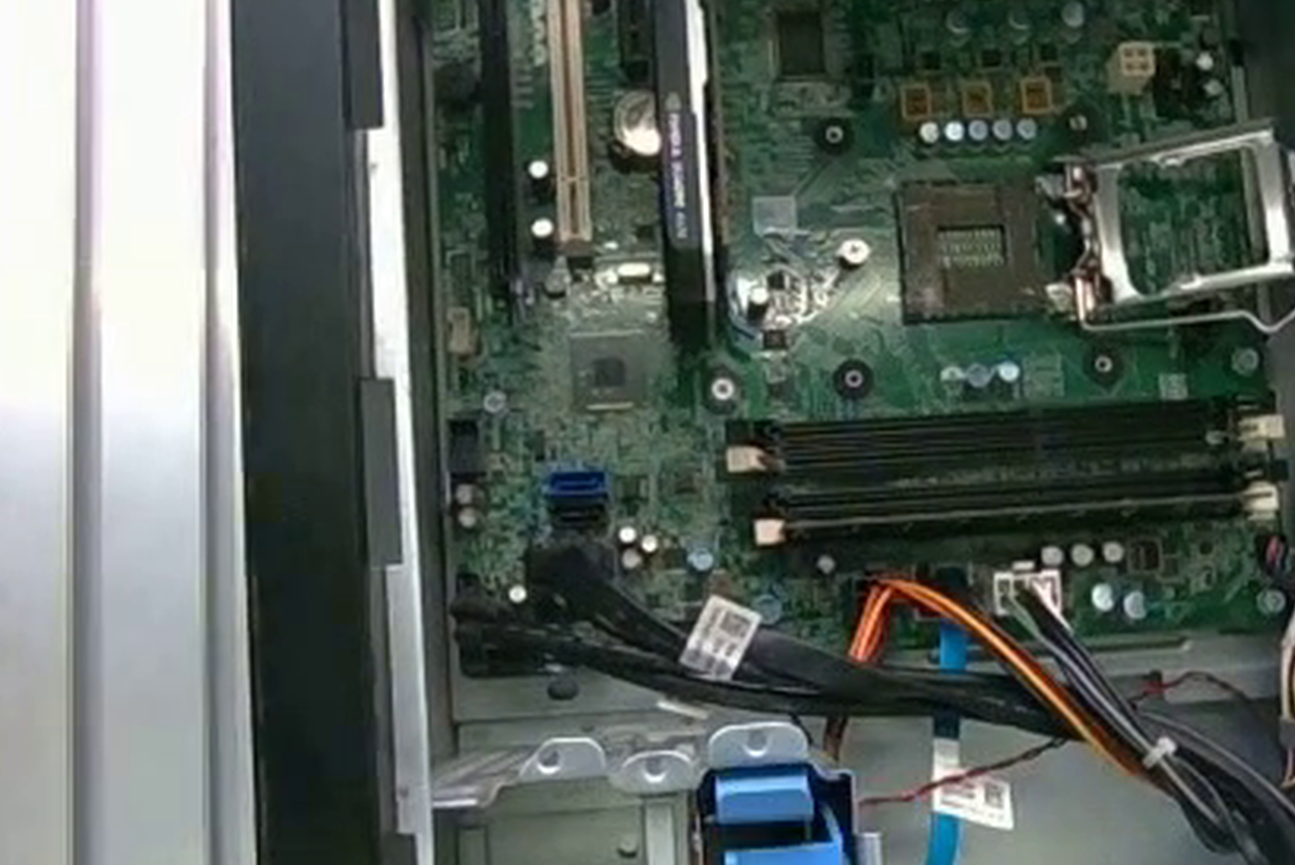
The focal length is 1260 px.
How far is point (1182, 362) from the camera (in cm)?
37.8
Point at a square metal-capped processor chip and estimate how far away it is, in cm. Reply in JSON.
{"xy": [967, 236], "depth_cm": 38.1}
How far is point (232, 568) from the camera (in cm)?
38.7
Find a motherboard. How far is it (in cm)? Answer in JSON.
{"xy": [761, 350], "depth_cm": 37.7}
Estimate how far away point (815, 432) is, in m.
0.368
